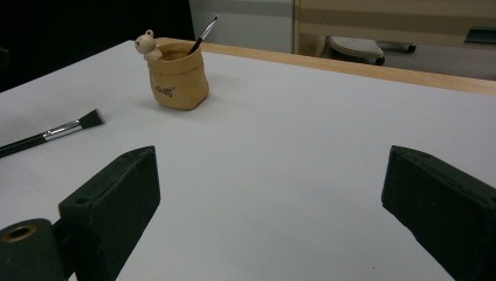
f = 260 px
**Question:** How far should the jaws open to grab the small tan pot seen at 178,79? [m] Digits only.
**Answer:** 0.078

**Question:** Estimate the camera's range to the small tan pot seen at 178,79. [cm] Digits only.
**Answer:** 33.9

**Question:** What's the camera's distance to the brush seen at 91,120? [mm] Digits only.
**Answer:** 356

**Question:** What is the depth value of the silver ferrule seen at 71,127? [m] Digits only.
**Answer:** 0.349

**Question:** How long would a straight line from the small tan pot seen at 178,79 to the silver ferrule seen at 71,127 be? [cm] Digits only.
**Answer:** 16.4

